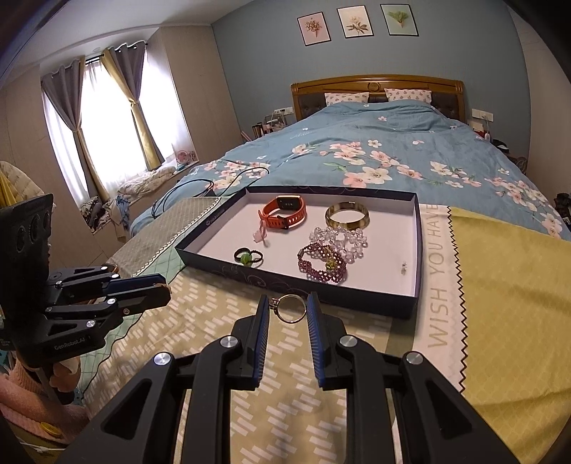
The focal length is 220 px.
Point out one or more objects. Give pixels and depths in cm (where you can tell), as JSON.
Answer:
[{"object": "tray", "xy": [375, 298], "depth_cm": 16.4}, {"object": "silver ring", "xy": [291, 308]}]

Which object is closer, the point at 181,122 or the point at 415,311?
the point at 415,311

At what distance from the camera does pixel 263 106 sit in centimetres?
234.1

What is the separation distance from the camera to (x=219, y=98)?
226.8cm

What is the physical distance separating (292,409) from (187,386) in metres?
0.10

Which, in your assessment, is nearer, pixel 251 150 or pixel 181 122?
pixel 251 150

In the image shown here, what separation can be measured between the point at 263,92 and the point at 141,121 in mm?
1503

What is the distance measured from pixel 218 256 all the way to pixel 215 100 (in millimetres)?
2804

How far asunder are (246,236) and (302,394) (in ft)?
0.77

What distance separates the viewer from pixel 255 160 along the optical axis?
1.07 m

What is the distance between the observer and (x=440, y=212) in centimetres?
25.6

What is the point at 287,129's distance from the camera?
1528mm

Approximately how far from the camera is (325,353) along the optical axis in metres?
0.07

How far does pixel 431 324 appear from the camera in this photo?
15.2 centimetres

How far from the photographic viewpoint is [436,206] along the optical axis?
265 millimetres

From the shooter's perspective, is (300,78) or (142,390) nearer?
(142,390)

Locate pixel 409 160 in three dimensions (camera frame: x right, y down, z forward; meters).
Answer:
(0.453, -0.320, 0.675)

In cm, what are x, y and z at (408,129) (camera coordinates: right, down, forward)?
(79.5, -76.9, 111.9)
